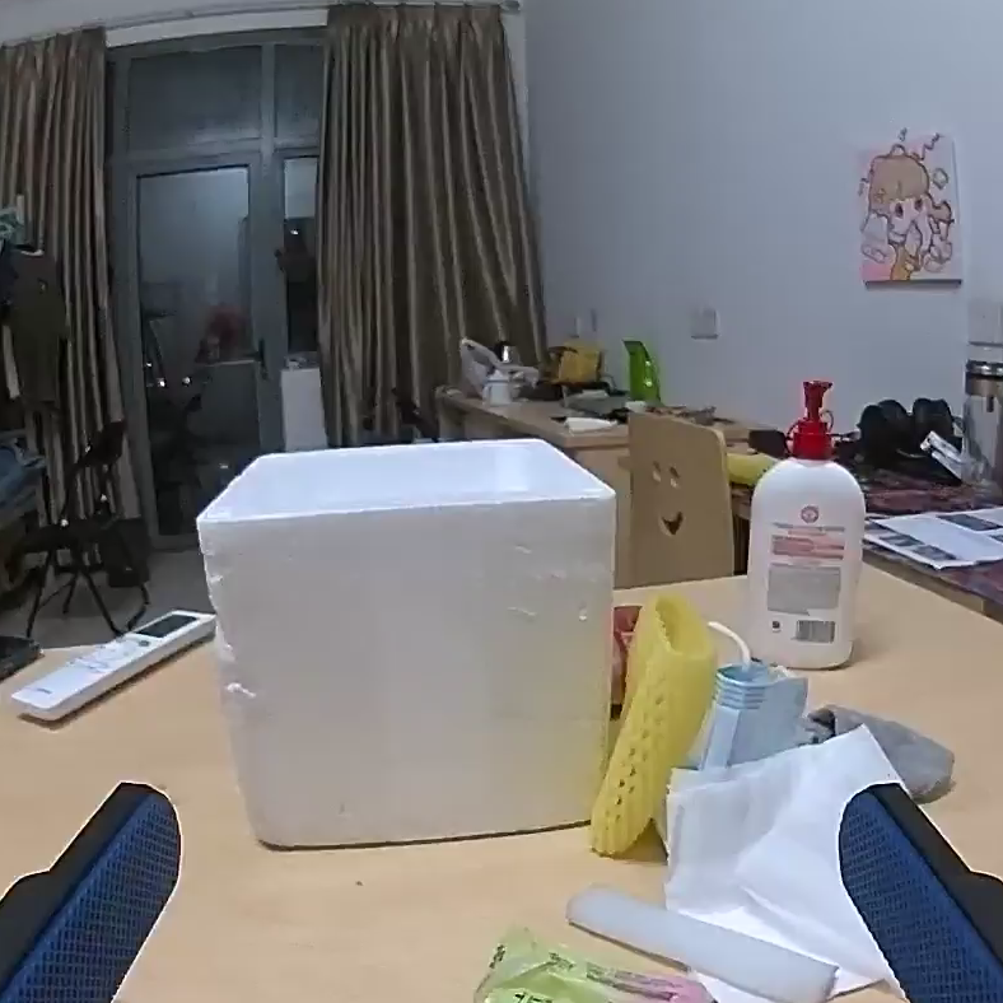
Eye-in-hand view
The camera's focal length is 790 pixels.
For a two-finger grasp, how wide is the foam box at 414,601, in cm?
Around 16.6 cm, I'd say.
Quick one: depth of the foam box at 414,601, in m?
Depth: 0.314 m.
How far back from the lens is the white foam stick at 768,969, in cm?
24.5 cm.
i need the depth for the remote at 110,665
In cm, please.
Roughly 50.8 cm from the viewpoint.
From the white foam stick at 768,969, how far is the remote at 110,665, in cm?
~46.7 cm
